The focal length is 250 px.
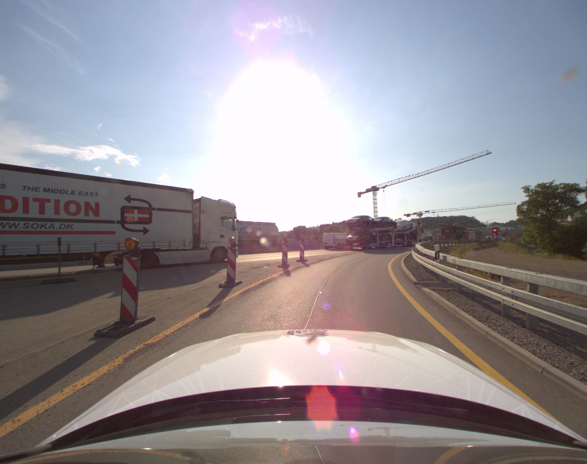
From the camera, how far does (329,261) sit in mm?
14618

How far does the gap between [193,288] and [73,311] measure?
9.08 ft

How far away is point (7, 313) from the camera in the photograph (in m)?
5.09

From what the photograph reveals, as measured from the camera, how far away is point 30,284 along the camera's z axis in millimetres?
8224

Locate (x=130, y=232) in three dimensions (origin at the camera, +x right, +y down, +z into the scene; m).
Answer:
(-7.34, 0.02, 11.48)

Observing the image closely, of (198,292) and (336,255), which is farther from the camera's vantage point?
(336,255)

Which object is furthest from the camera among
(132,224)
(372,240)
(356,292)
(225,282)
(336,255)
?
(372,240)

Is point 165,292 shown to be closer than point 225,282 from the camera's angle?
Yes

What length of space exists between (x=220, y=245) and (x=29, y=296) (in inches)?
333

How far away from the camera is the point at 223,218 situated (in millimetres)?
14756

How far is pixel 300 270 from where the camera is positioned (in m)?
10.8

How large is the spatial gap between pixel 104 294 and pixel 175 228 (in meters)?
6.48

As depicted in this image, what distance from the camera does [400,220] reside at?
35125 mm

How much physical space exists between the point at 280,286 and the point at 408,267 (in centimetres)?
632

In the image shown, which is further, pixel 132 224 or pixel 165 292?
pixel 132 224

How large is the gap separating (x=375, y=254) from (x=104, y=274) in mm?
17224

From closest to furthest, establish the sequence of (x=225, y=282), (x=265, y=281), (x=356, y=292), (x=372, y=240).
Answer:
1. (x=356, y=292)
2. (x=225, y=282)
3. (x=265, y=281)
4. (x=372, y=240)

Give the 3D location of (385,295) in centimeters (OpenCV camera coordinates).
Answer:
(243, 164, 628)

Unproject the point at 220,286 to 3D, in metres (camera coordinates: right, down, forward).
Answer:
(-2.17, 1.63, 7.52)

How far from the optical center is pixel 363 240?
26.4 meters

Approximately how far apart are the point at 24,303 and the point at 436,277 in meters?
11.6

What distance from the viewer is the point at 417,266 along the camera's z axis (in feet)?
35.9

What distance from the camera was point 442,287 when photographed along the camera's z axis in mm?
7650
